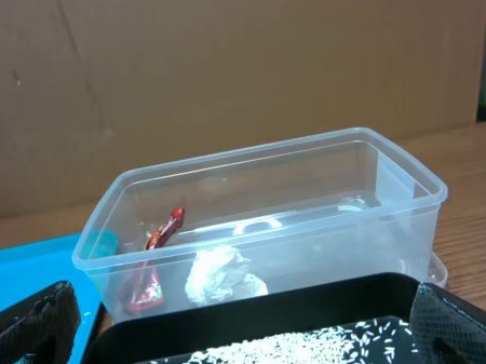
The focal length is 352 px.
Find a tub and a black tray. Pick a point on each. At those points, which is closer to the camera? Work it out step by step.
Tub: at (268, 185), depth ≈ 45.9 cm
Black tray: at (311, 305), depth ≈ 29.5 cm
Comparison: 29.5 < 45.9
Closer to the camera: black tray
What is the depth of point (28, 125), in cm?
56.6
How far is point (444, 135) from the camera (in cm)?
62.8
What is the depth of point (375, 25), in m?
0.563
